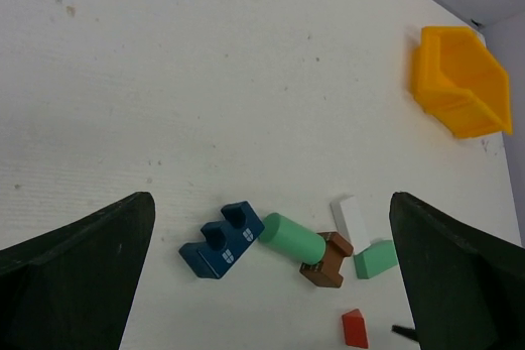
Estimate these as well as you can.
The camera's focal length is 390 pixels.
Question: To reach the white block located at [347, 212], which vertical direction in the picture must the brown block located at [324, 274] travel?
Answer: up

Question: To get the blue block located at [210, 257] over to the white block located at [347, 212], would it have to go right or left in the image?
Answer: right

Question: With the camera as the reference point, is the white block located at [347, 212] closer or farther than the blue block located at [210, 257]?
Answer: farther

Question: Please say whether the blue block located at [210, 257] is too wide for gripper fingers that open to 0.08 m. Yes or no?
Answer: no

